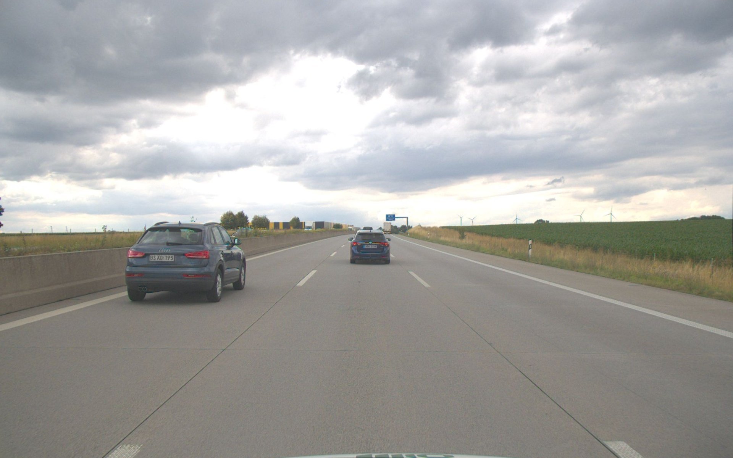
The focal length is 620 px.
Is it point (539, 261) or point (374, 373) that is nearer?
point (374, 373)

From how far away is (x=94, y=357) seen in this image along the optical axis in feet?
23.4

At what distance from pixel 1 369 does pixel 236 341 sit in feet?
9.04

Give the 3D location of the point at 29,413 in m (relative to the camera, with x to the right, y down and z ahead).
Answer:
(-2.83, 1.48, 5.09)

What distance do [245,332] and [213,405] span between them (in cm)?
375

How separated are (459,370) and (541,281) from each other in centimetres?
1303

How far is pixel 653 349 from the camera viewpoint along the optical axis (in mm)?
8069

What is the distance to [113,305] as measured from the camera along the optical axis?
997cm

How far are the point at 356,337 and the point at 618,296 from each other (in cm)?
846

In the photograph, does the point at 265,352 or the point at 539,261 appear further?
the point at 539,261

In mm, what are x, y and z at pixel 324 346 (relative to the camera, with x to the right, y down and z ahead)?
(-626, 1506, 8014)

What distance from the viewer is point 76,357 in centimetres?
715

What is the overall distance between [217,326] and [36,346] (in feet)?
8.29

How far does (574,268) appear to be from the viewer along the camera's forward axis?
2466cm

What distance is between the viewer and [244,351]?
25.1 ft

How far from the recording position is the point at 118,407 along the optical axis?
17.2ft

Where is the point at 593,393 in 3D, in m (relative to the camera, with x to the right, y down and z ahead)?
(2.09, 1.52, 5.84)

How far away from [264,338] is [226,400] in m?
3.03

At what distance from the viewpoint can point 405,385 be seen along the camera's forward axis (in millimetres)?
6073

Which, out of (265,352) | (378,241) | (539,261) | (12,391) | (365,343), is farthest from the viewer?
(539,261)

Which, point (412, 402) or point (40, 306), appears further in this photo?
point (40, 306)

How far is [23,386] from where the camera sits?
5.92m

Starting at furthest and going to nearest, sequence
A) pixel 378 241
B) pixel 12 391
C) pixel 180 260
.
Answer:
pixel 378 241 > pixel 180 260 > pixel 12 391
